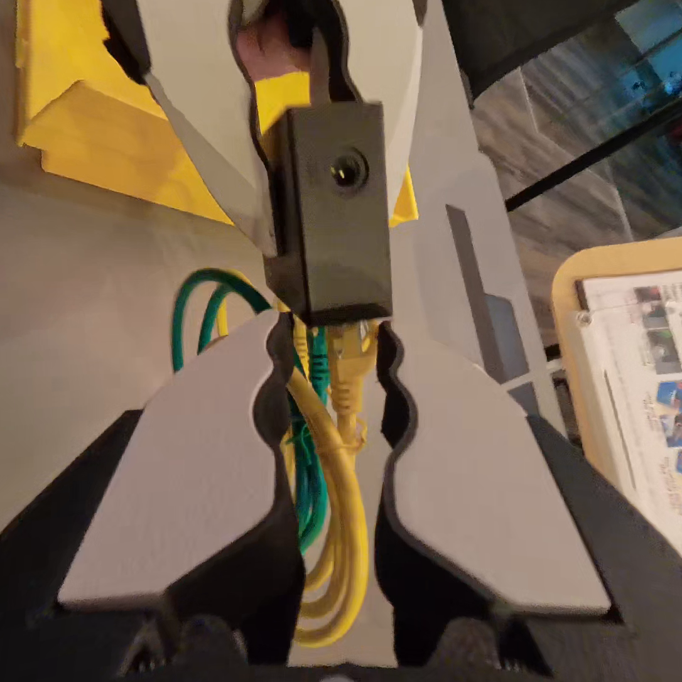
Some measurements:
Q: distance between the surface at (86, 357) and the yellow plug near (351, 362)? Roughly 0.245 metres
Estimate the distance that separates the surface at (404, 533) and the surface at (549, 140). Roughly 3.876 metres
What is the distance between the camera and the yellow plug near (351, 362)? Roughly 0.147 metres
